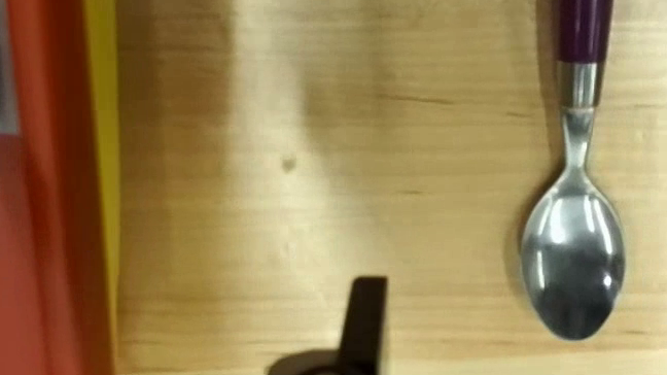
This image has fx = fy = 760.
In camera coordinates, the red lid at (38, 297) has a depth of 14.0 cm.
The distance from the camera to the silver spoon at (573, 260) is 21.6 cm.
Measured from the camera, pixel (415, 360) is 23.5 cm away.
The depth of pixel (612, 208) is 21.2 cm.
Pixel (495, 334) appears at a camera distance of 23.1 cm.
The camera depth at pixel (5, 296) is 14.3 cm.
The estimated distance from the red lid at (38, 297) to the silver spoon at (573, 260) is 14.3 cm.
